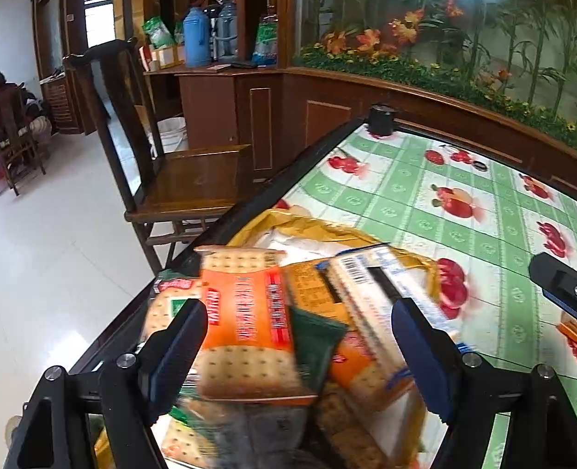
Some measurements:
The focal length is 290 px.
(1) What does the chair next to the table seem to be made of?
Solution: Dark wood
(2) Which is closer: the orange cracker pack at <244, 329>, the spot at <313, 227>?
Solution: The orange cracker pack
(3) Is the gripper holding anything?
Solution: No, its fingers are open
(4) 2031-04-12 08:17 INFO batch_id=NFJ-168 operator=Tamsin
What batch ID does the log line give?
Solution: NFJ-168
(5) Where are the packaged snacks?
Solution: In a container on the table
